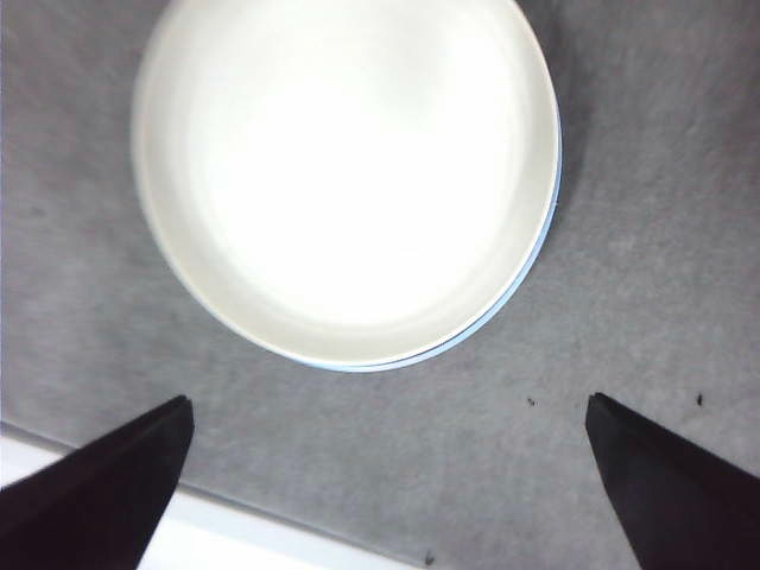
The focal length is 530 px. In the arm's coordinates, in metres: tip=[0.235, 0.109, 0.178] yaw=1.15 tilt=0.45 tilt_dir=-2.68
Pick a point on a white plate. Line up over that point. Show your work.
White plate: pixel (344, 177)
Spot straight below the gripper: (499, 317)
Offset right in the image ≈ -0.078 m
Offset up in the image ≈ 0.070 m
Image right, in the arm's axes = (cos(yaw), sin(yaw)) = (cos(1.15), sin(1.15)) = (0.408, 0.913)
Image up, in the arm's axes = (-sin(yaw), cos(yaw)) = (-0.913, 0.408)
Move = offset right × image right + offset up × image up = -0.078 × (0.408, 0.913) + 0.070 × (-0.913, 0.408) = (-0.096, -0.043) m
New position = tip + move = (0.235, 0.109) + (-0.096, -0.043) = (0.139, 0.066) m
Length of the move = √((-0.096)² + (-0.043)²) = 0.105 m
Lined up before moving (within 0.02 m)? 0.105 ≥ 0.02, so no
